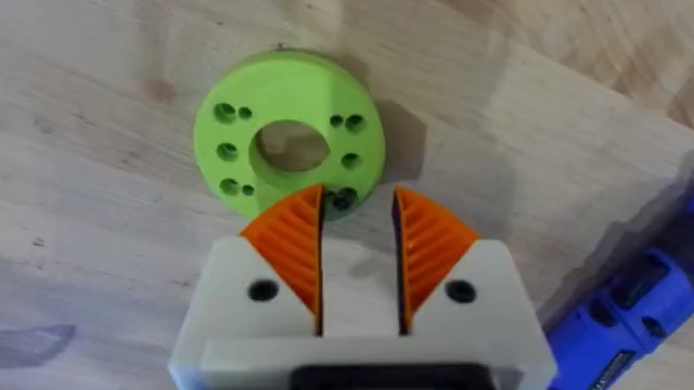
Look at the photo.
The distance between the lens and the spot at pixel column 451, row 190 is 22.0 cm.
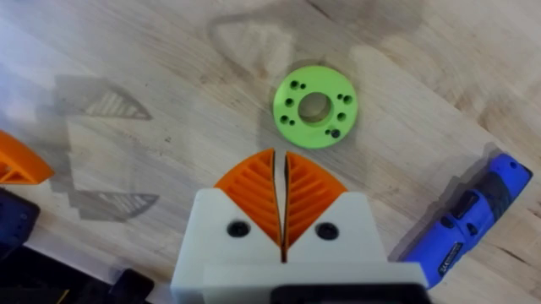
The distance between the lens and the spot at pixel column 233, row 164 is 36.5 cm.
